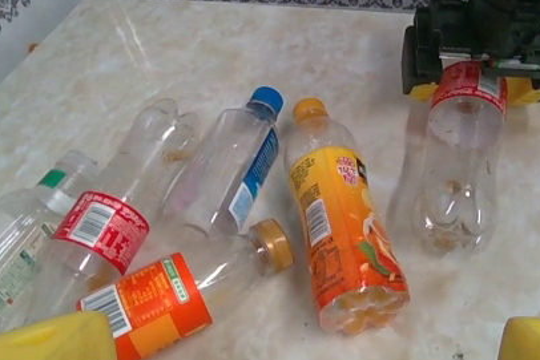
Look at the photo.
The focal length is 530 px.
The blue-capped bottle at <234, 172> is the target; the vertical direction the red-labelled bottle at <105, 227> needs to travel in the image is up.
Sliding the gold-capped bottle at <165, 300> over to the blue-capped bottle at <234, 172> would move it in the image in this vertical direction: up.
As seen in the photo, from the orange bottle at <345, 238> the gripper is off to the left.
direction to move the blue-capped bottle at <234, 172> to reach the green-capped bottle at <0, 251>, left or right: left
